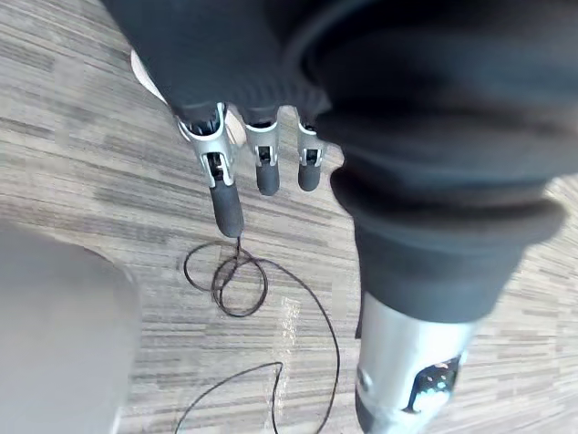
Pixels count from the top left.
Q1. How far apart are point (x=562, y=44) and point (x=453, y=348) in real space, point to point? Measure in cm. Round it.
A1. 6 cm

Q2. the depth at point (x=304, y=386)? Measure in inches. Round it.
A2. 29 in

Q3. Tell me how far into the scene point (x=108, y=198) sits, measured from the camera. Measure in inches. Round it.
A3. 21 in

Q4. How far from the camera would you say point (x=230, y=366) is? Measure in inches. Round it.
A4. 26 in

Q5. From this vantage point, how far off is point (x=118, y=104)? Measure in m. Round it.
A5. 0.55 m

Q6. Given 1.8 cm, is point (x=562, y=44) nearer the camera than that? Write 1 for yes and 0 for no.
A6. 0

